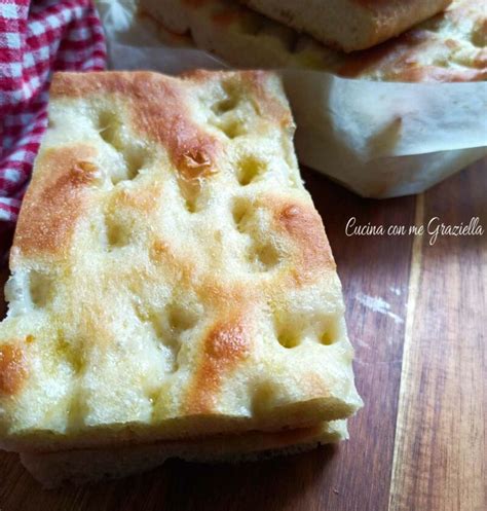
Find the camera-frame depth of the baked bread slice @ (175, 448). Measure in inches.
Looks like 12.4 inches.
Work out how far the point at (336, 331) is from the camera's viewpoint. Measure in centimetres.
Around 31.7 centimetres.
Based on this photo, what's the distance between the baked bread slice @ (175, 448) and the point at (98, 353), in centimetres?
approx 4.2 centimetres
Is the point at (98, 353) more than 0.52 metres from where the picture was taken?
no
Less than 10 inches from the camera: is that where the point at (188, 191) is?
no
